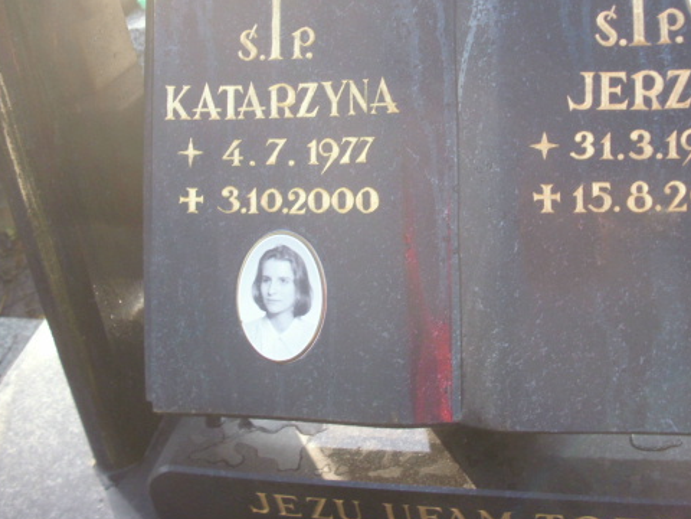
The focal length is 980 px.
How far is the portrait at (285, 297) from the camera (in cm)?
110.0
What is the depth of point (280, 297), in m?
1.09
